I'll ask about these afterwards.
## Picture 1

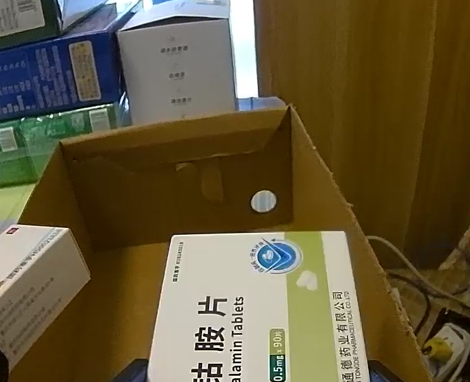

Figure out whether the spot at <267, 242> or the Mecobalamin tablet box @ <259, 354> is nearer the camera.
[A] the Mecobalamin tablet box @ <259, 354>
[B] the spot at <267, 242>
A

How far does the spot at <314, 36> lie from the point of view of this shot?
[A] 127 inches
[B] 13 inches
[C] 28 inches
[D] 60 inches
C

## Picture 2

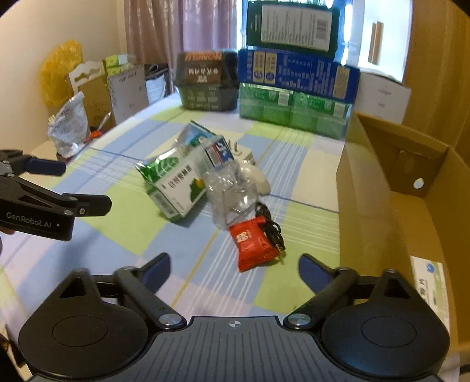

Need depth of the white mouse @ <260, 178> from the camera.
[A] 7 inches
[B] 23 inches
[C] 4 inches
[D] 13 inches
D

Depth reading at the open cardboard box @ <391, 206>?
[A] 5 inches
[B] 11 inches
A

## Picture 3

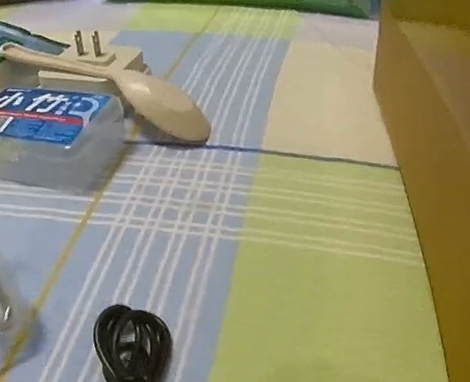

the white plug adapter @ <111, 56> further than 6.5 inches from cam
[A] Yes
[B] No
A

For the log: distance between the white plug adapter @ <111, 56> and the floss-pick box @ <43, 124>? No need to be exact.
3 inches.

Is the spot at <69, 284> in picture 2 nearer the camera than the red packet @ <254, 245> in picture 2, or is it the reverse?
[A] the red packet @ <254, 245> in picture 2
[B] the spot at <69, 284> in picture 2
B

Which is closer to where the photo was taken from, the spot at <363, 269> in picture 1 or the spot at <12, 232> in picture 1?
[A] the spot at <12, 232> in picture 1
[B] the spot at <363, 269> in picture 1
A

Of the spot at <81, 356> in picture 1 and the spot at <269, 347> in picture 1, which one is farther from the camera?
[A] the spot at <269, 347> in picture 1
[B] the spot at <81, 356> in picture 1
B

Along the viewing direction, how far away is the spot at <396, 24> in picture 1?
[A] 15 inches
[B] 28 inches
B

